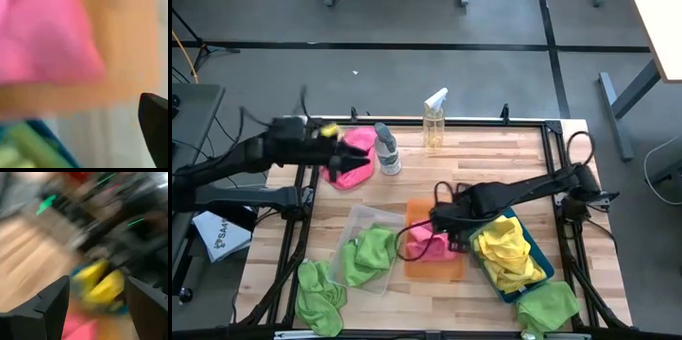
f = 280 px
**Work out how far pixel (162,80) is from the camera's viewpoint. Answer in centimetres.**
roughly 32.2 cm

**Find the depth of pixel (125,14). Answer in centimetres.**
roughly 29.5 cm

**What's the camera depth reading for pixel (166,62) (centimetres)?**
roughly 31.9 cm

